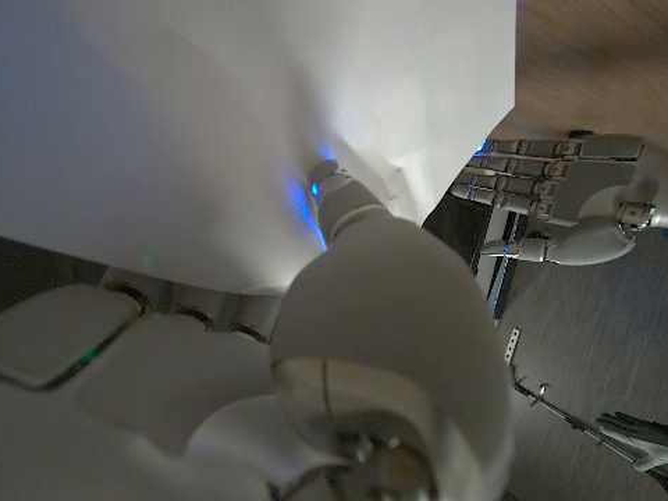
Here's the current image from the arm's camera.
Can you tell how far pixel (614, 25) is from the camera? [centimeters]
31.8cm

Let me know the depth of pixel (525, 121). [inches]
22.0in

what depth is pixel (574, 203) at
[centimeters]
38.6cm

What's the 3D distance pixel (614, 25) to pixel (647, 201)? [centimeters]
15.7cm

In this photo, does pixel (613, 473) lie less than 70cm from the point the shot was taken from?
No

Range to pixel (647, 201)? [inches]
13.7in

